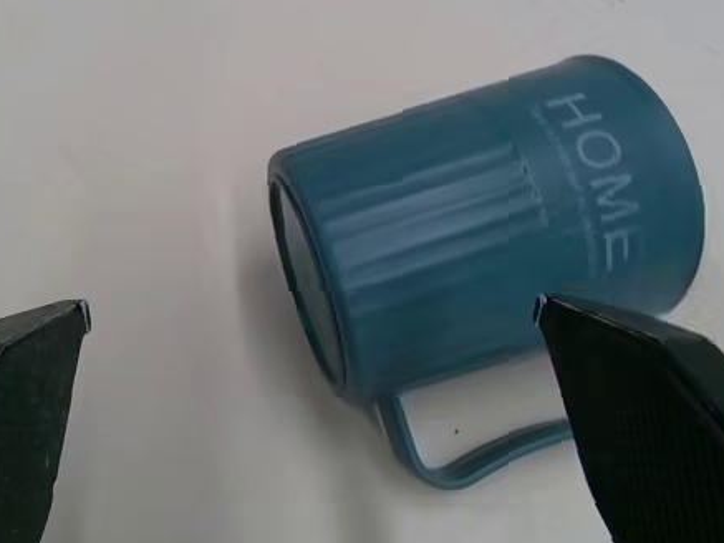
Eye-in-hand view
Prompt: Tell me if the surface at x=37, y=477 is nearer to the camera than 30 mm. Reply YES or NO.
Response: NO

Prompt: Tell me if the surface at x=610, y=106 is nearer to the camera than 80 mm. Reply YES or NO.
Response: NO

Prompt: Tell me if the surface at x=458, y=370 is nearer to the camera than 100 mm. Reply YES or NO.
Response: NO

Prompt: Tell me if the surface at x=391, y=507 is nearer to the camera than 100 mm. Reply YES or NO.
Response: NO

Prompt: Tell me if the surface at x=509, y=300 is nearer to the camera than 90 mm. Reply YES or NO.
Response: NO

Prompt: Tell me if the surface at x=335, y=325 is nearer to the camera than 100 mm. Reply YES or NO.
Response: NO

